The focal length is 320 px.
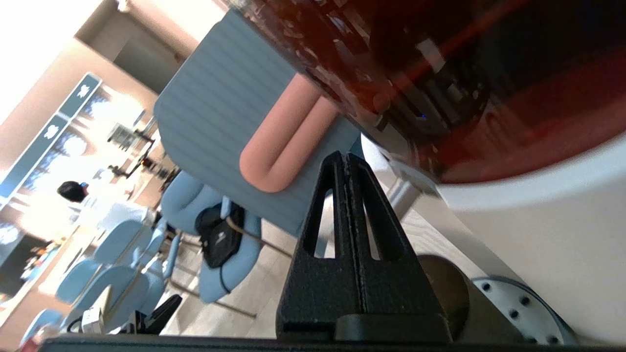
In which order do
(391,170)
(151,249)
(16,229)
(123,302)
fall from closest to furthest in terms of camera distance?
(391,170), (123,302), (151,249), (16,229)

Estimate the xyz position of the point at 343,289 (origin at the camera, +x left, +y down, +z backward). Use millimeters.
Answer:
(-7, 26, -71)

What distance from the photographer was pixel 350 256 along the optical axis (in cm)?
8.1

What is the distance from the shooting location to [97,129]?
4765mm

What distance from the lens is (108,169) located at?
188.69 inches

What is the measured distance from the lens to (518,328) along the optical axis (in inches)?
10.17

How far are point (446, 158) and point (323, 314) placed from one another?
106 millimetres

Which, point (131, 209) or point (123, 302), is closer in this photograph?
point (123, 302)

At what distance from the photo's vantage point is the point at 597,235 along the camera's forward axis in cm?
13.6

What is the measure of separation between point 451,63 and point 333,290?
8.5 cm

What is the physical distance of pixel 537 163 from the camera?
12.5 cm

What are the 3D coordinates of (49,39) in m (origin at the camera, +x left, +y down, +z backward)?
(3.606, -1.855, -4.250)

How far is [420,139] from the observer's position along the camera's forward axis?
0.14 metres

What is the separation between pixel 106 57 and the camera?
474.6 centimetres

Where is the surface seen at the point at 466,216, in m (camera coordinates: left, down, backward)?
(-0.077, 0.020, -0.159)

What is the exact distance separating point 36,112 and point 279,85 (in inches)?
195.04

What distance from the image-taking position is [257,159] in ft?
3.81

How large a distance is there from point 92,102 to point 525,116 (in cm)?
582.2

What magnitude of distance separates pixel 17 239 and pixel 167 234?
3078 millimetres

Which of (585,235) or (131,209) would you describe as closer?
(585,235)

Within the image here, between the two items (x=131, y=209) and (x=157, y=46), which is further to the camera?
(x=157, y=46)

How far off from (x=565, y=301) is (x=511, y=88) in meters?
0.18

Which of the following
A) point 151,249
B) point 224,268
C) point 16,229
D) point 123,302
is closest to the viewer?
point 224,268
